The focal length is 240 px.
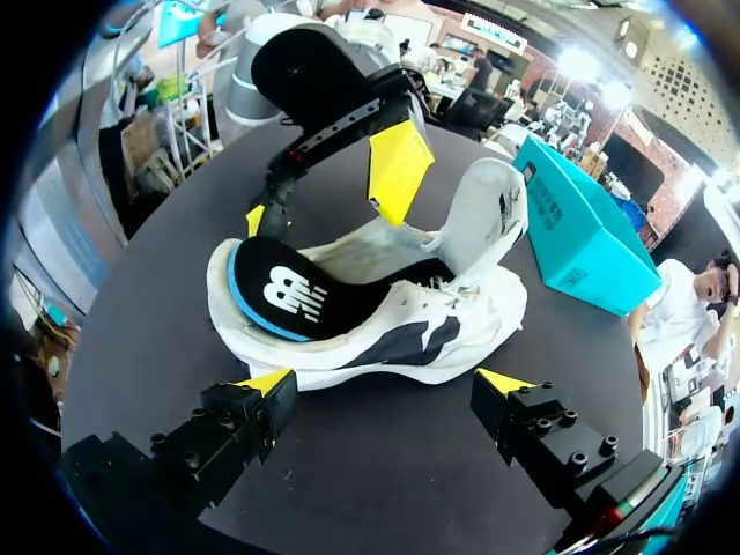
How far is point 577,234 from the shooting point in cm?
26.9

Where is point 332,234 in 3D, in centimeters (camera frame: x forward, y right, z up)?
(29.0, -6.6, 6.2)

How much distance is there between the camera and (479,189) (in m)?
0.138

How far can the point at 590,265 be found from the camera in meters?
0.273

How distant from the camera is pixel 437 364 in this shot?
19.3 cm

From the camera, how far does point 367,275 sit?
0.180m

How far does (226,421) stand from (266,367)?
0.084m

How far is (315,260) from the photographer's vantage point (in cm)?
16.4

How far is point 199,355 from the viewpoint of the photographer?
0.565ft

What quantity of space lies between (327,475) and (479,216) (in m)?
0.224

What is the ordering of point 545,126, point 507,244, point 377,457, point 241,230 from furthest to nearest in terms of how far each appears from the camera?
point 545,126 > point 241,230 > point 377,457 > point 507,244

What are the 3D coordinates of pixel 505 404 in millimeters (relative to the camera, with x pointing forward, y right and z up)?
(73, 44, -44)

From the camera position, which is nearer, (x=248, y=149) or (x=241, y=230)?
(x=241, y=230)

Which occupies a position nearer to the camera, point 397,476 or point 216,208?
point 397,476

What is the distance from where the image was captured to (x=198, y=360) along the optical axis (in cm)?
16.9

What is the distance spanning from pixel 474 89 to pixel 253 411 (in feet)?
5.490

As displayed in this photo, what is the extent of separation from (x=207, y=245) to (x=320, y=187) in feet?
0.612

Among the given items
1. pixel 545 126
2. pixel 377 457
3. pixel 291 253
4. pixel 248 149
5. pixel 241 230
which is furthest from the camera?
pixel 545 126

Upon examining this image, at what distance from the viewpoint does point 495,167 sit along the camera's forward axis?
0.395 ft

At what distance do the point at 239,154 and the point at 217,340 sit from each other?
37.8cm

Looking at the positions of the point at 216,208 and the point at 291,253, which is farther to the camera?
the point at 216,208

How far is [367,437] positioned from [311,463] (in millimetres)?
52

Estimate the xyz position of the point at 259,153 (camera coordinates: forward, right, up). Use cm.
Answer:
(37.4, -24.3, 25.3)
